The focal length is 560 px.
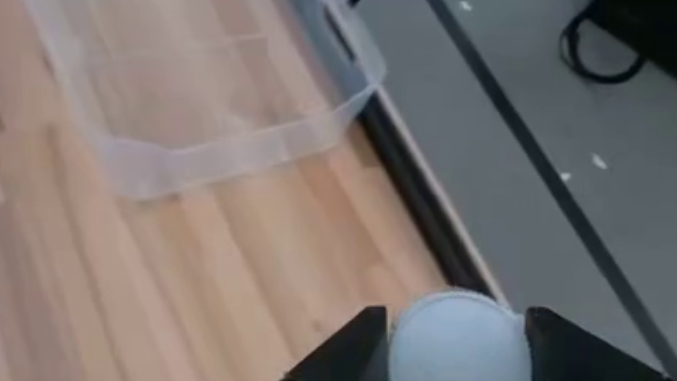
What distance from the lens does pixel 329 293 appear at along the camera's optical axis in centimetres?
38.9

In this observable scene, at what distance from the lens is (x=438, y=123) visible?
66.04 inches

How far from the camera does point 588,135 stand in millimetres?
1831

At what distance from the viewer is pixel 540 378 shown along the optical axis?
0.09 meters

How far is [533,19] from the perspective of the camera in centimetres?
206.8

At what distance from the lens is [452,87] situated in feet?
5.83

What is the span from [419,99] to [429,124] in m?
0.10

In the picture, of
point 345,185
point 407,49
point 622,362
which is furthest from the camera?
point 407,49

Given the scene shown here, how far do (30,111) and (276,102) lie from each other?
0.549 feet

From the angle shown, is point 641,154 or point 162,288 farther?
point 641,154

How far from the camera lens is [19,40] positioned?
43.3 centimetres

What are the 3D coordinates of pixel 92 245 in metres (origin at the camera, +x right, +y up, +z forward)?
(-0.152, -0.035, 0.369)

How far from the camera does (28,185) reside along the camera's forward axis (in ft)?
1.25

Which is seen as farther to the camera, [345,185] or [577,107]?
[577,107]

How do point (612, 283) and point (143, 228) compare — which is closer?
point (143, 228)

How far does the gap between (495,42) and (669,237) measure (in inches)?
34.87

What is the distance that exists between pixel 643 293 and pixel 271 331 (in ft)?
5.04

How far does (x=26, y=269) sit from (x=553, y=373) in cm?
34.7

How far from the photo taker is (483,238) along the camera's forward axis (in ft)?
4.90

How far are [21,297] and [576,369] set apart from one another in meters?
0.35

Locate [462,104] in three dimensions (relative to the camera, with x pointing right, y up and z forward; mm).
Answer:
(396, 271, 1750)

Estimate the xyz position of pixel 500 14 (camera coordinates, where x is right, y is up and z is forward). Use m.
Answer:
(0.597, 0.642, 2.030)

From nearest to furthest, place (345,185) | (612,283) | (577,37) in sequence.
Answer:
(345,185), (612,283), (577,37)
